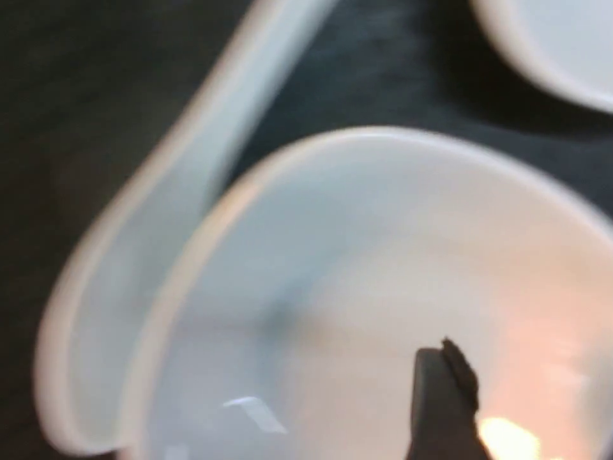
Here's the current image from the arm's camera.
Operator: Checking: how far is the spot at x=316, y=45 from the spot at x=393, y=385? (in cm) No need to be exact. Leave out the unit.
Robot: 10
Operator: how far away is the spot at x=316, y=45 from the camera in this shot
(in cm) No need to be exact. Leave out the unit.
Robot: 16
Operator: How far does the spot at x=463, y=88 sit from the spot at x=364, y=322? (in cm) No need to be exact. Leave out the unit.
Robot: 7
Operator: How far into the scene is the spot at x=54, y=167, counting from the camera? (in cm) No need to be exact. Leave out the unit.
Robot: 17
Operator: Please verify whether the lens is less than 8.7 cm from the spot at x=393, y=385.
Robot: No
